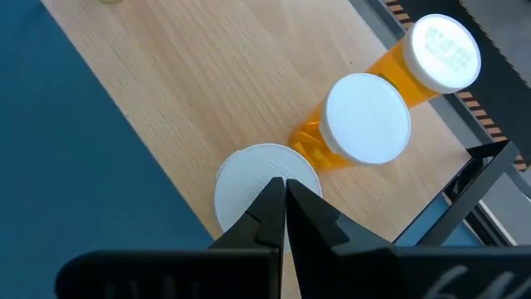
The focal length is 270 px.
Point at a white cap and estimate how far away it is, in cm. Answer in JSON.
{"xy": [441, 50], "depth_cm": 14.4}
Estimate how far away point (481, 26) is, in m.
1.726
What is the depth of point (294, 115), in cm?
18.9
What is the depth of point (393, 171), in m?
0.199
